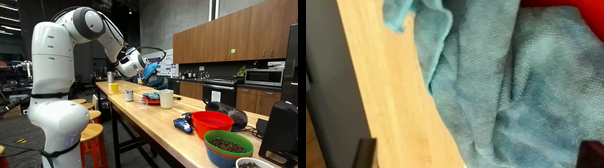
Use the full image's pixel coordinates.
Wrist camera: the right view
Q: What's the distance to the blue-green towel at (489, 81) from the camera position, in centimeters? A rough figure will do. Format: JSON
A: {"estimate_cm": 29}
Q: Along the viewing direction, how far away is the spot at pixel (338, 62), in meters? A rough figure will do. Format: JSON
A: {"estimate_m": 2.29}
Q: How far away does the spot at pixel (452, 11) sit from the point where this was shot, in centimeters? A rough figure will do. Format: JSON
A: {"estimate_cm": 28}
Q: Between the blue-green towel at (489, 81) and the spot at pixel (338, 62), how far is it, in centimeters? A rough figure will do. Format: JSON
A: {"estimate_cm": 215}
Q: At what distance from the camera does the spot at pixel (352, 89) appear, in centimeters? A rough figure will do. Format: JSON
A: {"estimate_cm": 234}
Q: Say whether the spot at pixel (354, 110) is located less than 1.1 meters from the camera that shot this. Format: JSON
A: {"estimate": false}
